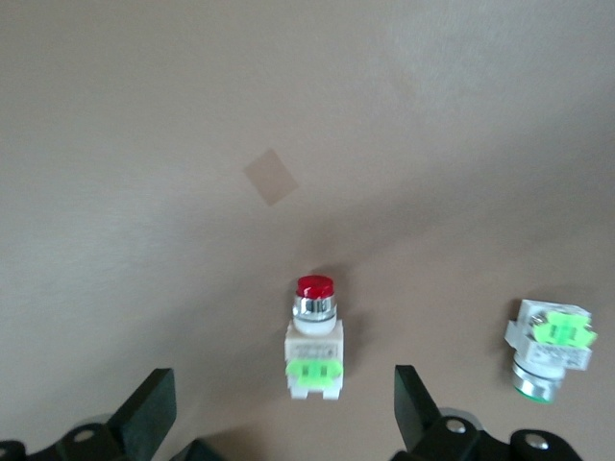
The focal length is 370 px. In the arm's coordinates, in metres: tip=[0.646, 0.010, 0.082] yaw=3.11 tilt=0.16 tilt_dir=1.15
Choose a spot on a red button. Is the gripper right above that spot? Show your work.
Red button: at (314, 338)
Spot straight below the gripper: (301, 306)
Offset right in the image ≈ 0.008 m
Offset up in the image ≈ -0.021 m
Image right, in the arm's axes = (cos(yaw), sin(yaw)) = (cos(3.11), sin(3.11)) = (-1.000, 0.032)
Image up, in the arm's axes = (-sin(yaw), cos(yaw)) = (-0.032, -1.000)
Move = offset right × image right + offset up × image up = 0.008 × (-1.000, 0.032) + (-0.021) × (-0.032, -1.000) = (-0.007, 0.021) m
Target = tip + move = (0.646, 0.010) + (-0.007, 0.021) = (0.639, 0.031) m
Length of the move = √((-0.007)² + 0.021²) = 0.022 m
Lined up (within 0.02 m)? 0.022 ≥ 0.02, so no
